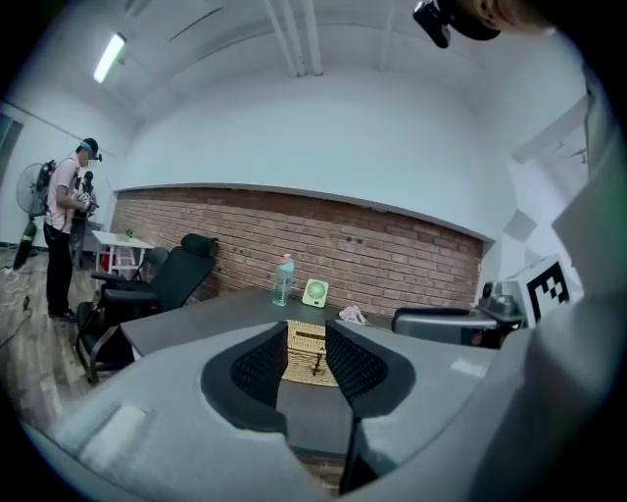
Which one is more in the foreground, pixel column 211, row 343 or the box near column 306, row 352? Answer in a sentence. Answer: For pixel column 211, row 343 versus the box near column 306, row 352, closer to the camera is pixel column 211, row 343.
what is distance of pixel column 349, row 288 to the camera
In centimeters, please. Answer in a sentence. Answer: Measured from the camera, pixel column 349, row 288 is 92.9 cm away.
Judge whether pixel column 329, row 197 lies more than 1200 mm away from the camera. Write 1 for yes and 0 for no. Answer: 0
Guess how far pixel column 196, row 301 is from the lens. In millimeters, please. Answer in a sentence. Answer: Measured from the camera, pixel column 196, row 301 is 1063 mm away.
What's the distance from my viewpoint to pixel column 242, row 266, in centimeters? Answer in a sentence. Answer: The distance from the camera to pixel column 242, row 266 is 103.1 cm.
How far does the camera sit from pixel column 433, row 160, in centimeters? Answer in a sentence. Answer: In camera coordinates, pixel column 433, row 160 has a depth of 77.2 cm.
